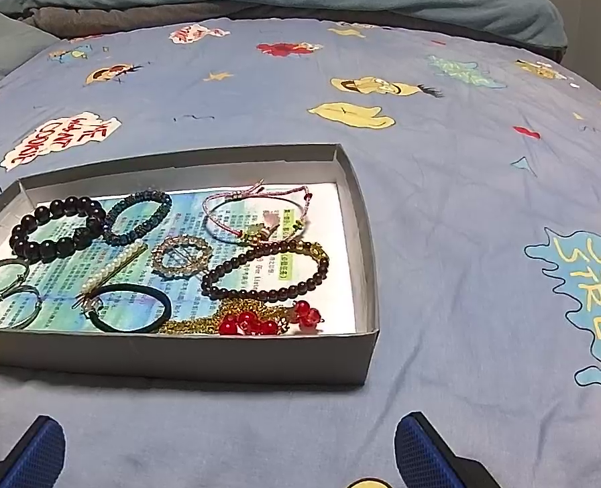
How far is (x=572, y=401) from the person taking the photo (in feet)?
0.58

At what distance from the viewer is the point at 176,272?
0.811 ft

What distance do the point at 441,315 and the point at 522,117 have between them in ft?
1.43

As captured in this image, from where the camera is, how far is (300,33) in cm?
88.2

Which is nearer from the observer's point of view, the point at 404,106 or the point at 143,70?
the point at 404,106

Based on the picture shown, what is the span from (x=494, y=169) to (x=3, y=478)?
419 millimetres

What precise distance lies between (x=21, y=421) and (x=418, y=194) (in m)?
0.32

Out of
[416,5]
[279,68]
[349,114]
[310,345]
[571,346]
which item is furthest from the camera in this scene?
[416,5]

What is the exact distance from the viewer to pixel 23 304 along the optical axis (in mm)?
226

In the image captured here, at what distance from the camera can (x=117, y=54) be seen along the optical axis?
2.630 feet

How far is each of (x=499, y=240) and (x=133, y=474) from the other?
0.27m

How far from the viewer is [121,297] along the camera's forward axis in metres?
0.23

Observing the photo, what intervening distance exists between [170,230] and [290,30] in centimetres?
82.0

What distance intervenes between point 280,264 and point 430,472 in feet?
0.58

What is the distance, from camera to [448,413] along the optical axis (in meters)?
0.17

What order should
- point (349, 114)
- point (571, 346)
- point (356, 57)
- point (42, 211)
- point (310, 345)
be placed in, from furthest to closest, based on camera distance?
point (356, 57), point (349, 114), point (42, 211), point (571, 346), point (310, 345)

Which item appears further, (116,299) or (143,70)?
(143,70)

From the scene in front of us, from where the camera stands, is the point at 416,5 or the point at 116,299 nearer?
the point at 116,299

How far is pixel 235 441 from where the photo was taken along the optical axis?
159mm

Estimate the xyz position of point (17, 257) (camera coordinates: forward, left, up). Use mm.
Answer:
(270, 220, -3)

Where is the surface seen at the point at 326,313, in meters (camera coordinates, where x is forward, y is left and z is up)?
(0.217, -0.014, -0.036)

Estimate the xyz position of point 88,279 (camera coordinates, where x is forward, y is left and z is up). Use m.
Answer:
(0.246, 0.138, -0.021)

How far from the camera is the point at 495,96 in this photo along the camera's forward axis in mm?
567
